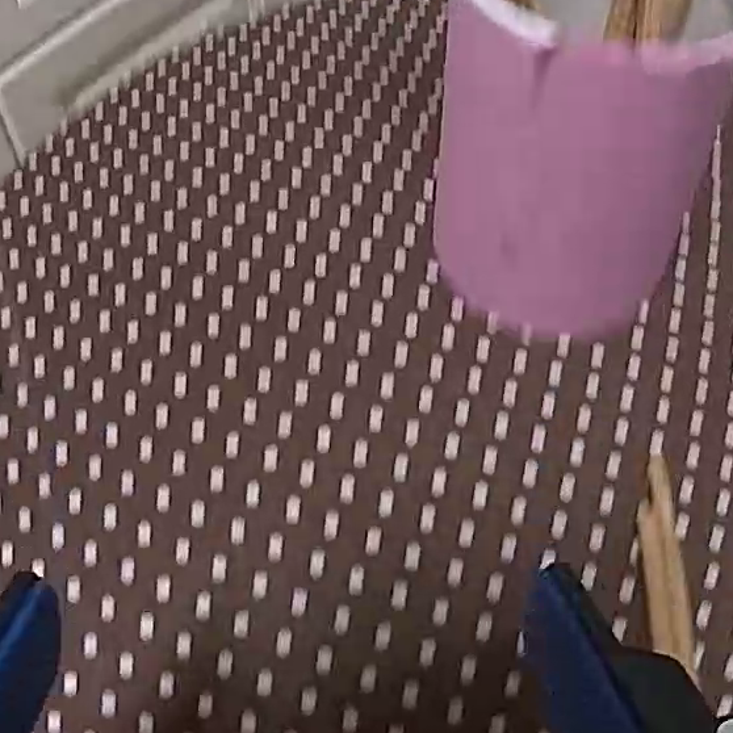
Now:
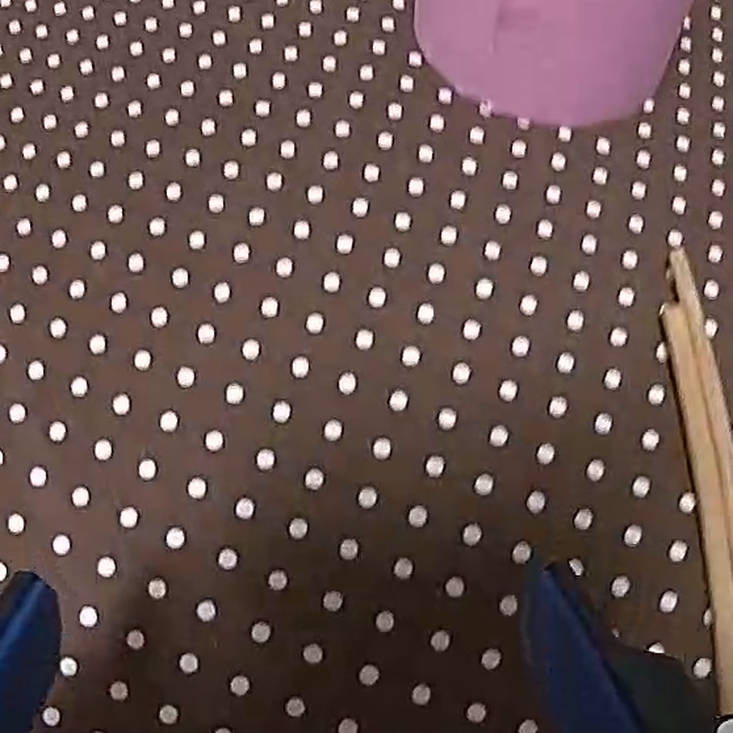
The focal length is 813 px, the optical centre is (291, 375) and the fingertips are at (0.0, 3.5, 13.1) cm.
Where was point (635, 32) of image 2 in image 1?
[628, 257]
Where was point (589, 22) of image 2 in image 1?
[585, 254]
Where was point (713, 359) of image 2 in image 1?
[680, 553]
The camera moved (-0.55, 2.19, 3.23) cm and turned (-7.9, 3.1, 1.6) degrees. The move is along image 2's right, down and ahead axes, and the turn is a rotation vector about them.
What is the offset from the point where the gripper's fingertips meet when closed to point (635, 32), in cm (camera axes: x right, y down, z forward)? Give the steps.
Same point in image 1: (628, 257)
Lens distortion: too large to triangulate
Depth ~ 17.9 cm
Right of the camera ~ 8.7 cm
Down from the camera ~ -8.7 cm
From the fingertips = (right, down, depth) - fingertips = (8.7, -8.7, 17.9) - (0.0, 3.5, 13.1) = (8.7, -12.2, 4.8) cm
Is that point where the fingertips would close? no
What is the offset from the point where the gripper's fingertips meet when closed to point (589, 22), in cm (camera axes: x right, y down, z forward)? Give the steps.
Same point in image 1: (585, 254)
Lens distortion: too large to triangulate
Depth ~ 17.6 cm
Right of the camera ~ 7.3 cm
Down from the camera ~ -8.6 cm
From the fingertips = (right, down, depth) - fingertips = (7.3, -8.6, 17.6) - (0.0, 3.5, 13.1) = (7.3, -12.1, 4.5) cm
Is that point where the fingertips would close? no
